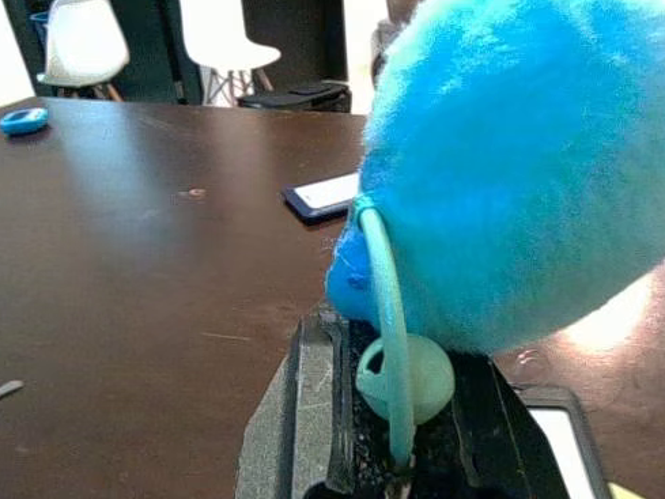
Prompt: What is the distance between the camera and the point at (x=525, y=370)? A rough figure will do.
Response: 30cm.

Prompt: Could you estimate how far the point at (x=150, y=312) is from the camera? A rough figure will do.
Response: 37cm.

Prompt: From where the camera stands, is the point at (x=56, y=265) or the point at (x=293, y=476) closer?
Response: The point at (x=293, y=476).

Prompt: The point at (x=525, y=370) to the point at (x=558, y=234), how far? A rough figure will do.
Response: 25cm.

